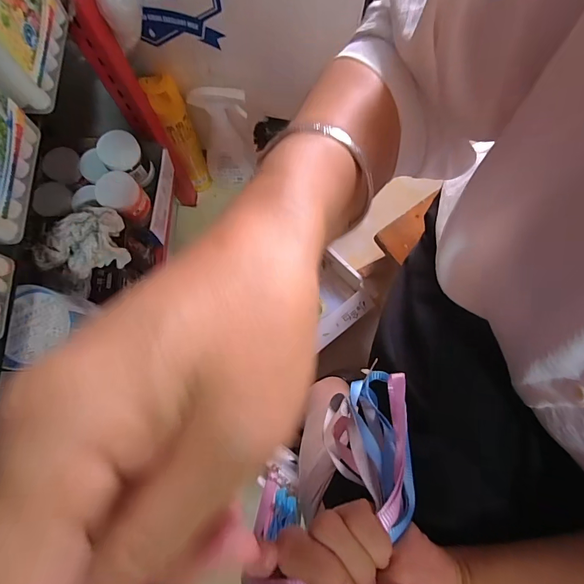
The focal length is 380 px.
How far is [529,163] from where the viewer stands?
0.653 feet

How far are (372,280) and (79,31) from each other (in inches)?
21.78

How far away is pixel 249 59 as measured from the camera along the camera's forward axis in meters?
0.516

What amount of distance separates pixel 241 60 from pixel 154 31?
0.115 meters

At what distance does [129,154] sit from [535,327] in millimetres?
522

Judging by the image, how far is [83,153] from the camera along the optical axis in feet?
1.904

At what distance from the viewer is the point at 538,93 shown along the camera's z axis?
0.173 m

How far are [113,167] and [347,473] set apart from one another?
0.488 meters

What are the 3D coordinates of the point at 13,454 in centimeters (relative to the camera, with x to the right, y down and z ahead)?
(-4.9, 2.8, 6.6)

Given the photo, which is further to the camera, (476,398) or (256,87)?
(256,87)

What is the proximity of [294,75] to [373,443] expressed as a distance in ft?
1.637

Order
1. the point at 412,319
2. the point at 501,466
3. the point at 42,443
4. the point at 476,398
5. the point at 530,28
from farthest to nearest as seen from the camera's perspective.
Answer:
the point at 412,319 → the point at 476,398 → the point at 501,466 → the point at 530,28 → the point at 42,443

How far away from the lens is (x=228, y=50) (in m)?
0.507

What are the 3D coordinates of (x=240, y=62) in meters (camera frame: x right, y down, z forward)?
(-0.070, -0.315, 0.518)

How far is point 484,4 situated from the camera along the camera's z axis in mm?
163

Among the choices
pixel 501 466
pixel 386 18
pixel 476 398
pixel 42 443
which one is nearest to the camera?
pixel 42 443

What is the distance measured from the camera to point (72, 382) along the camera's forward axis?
73 mm

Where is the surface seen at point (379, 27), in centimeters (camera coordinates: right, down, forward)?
(4.9, -14.8, 21.1)

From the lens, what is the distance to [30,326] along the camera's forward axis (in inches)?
14.58

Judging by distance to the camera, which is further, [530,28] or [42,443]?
[530,28]

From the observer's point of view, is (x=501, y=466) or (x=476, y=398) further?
(x=476, y=398)

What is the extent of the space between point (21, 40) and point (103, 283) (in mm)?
265

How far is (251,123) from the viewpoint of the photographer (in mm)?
607
